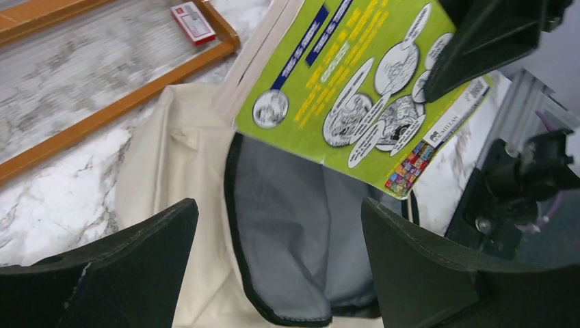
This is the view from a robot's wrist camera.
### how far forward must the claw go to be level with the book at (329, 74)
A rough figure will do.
Estimated 8 centimetres.

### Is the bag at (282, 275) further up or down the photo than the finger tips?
In the photo, the bag at (282, 275) appears further down.

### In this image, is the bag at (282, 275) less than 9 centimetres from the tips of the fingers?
no

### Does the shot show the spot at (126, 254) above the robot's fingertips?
No.

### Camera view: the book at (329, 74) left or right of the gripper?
Right, that's it.

